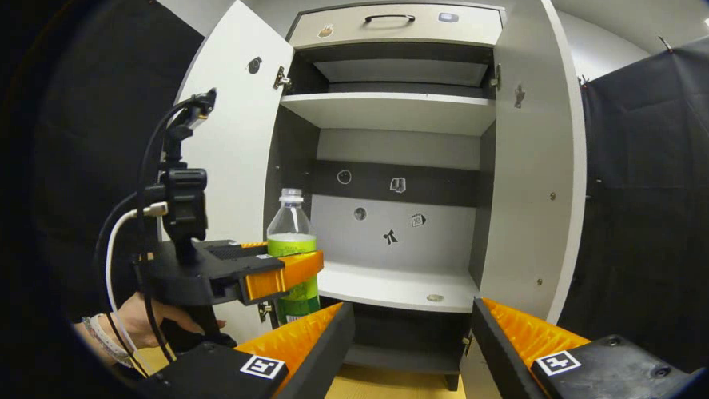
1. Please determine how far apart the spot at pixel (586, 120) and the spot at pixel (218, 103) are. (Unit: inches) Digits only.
56.2
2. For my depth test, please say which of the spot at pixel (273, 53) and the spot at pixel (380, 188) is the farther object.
spot at pixel (380, 188)
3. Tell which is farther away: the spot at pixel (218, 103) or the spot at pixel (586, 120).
spot at pixel (586, 120)
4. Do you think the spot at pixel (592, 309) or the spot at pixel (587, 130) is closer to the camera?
spot at pixel (592, 309)
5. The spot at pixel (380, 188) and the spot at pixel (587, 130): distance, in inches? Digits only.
42.1
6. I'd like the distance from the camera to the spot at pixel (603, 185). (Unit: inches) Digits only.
27.1
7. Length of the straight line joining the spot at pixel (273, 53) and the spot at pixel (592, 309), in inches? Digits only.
57.3
